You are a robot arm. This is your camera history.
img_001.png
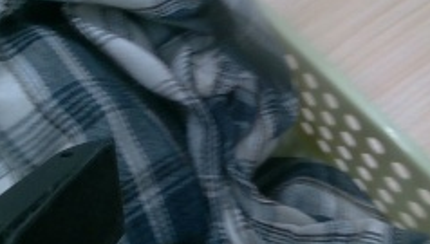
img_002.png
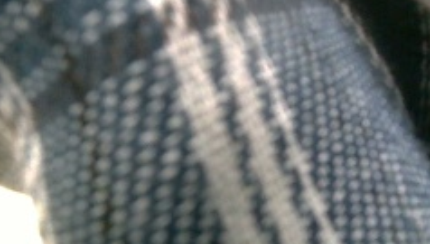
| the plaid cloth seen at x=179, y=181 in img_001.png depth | 0.147 m. |
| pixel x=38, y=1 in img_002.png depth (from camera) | 0.050 m. |
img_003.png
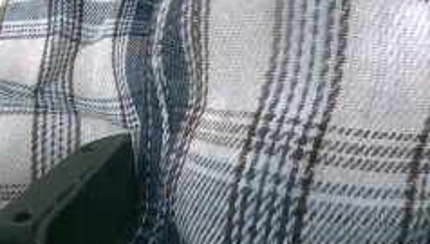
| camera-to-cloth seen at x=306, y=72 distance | 0.067 m. |
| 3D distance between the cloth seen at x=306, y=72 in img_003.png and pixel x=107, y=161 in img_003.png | 0.045 m. |
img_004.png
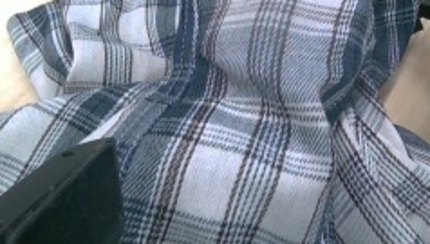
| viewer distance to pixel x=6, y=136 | 0.173 m. |
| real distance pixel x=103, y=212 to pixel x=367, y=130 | 0.117 m. |
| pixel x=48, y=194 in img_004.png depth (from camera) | 0.072 m. |
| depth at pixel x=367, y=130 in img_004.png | 0.161 m. |
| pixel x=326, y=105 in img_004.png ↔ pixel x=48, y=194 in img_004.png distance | 0.097 m. |
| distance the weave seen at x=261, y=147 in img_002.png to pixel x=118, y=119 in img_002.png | 0.018 m. |
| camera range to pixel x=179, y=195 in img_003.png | 0.065 m. |
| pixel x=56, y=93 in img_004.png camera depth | 0.219 m. |
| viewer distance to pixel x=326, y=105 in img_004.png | 0.137 m. |
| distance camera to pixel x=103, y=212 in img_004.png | 0.086 m. |
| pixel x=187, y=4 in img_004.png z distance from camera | 0.168 m. |
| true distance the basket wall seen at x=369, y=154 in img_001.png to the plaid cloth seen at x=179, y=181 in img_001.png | 0.090 m. |
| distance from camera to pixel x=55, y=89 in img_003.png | 0.148 m. |
